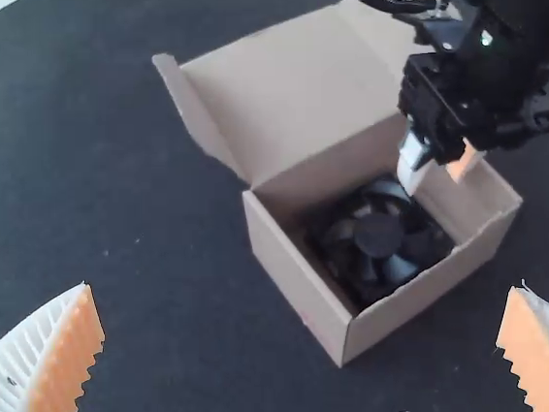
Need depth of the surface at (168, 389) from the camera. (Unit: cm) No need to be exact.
40 cm.
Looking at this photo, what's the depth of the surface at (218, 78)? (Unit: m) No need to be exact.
The depth is 0.43 m.
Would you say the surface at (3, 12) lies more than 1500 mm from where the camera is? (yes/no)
no
